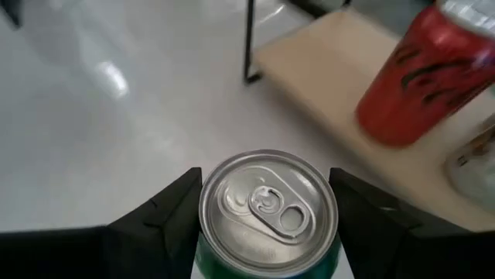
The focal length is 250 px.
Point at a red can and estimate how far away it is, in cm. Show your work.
Pixel: (425, 77)
Edge pixels: (388, 59), (461, 107)
Span in pixels = √((461 − 388)² + (107 − 59)²) = 87 px
Physical span ≈ 6.6 cm
Distance = focal length × physical span / span in pixels = 250 × 6.6 / 87 = 19.0 cm
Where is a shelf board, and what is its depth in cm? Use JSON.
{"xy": [325, 62], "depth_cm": 31.9}
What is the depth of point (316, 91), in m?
0.292
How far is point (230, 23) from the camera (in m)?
0.432
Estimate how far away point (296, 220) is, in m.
0.088
